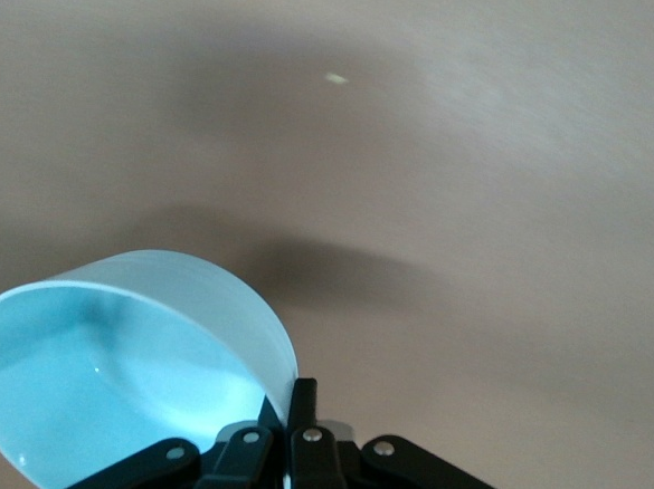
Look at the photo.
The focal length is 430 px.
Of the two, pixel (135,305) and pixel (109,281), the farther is pixel (135,305).
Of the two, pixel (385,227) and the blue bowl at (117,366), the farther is pixel (385,227).
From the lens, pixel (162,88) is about 19.4 cm away.
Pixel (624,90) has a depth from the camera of 17.8 cm.
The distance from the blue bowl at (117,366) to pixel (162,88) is 12.2 cm.
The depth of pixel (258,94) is 19.1 cm.
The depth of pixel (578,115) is 18.3 cm.
